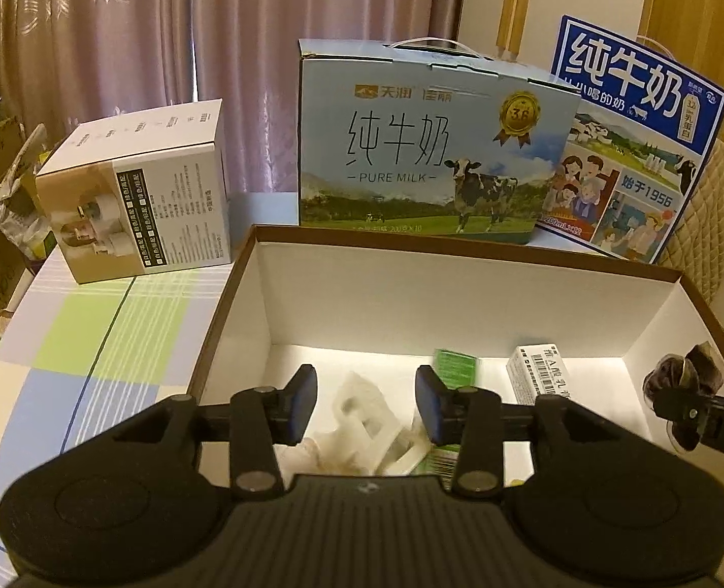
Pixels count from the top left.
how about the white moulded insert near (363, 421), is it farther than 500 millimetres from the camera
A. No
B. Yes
A
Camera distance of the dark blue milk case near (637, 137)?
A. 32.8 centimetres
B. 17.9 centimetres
A
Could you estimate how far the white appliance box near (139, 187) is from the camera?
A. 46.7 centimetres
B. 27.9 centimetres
B
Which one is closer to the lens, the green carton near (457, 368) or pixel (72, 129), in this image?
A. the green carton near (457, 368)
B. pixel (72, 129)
A
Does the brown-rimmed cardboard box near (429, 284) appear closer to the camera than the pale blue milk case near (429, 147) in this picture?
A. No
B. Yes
B
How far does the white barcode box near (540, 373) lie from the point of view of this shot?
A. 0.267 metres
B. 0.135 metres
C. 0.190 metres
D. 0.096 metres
A
